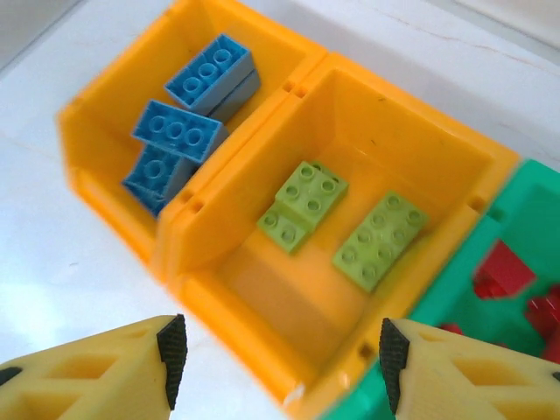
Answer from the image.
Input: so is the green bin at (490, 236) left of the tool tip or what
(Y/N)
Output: N
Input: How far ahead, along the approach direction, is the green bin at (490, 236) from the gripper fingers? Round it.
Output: 0.07 m
